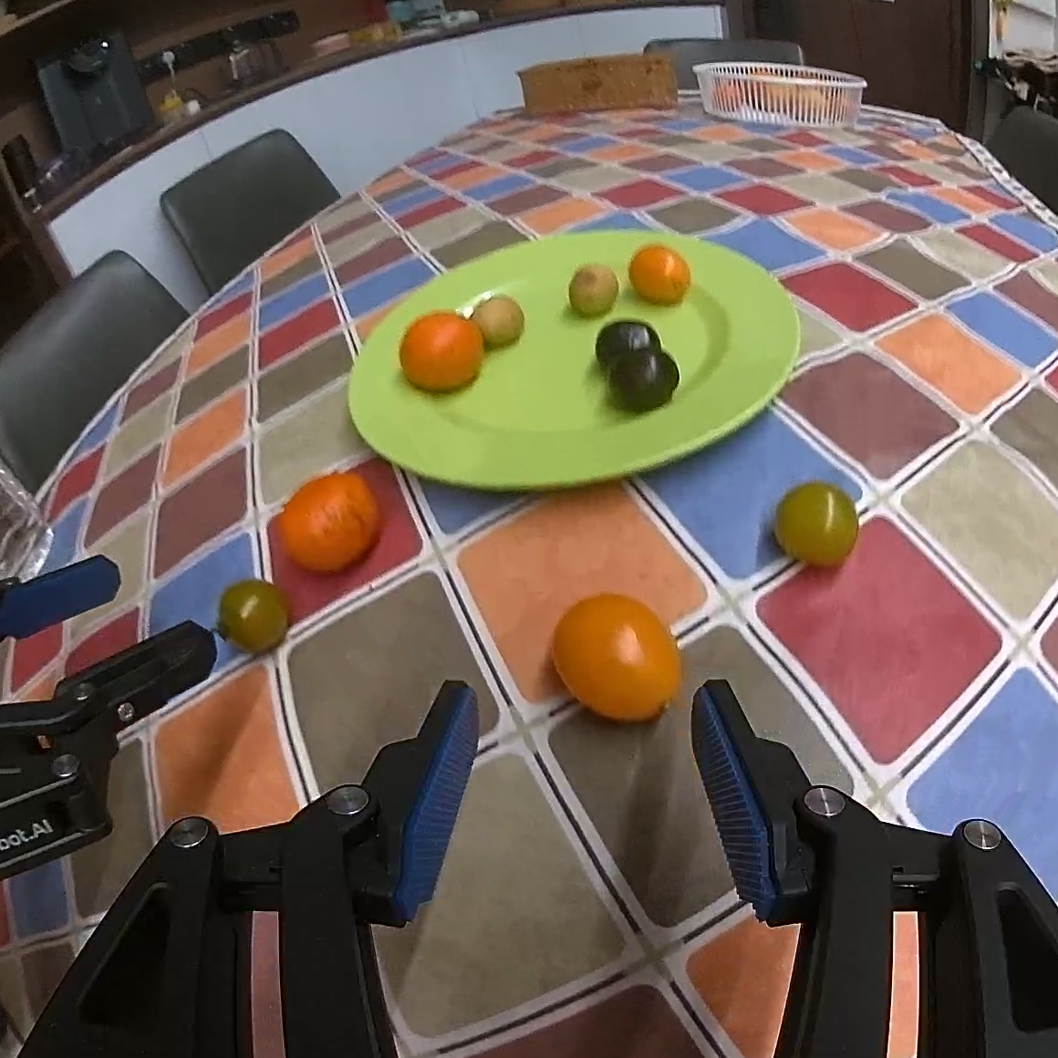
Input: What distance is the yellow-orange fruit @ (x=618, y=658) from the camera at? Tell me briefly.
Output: In camera coordinates, the yellow-orange fruit @ (x=618, y=658) has a depth of 5.6 in.
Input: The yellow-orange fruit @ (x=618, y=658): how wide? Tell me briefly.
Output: The true width of the yellow-orange fruit @ (x=618, y=658) is 1.5 in.
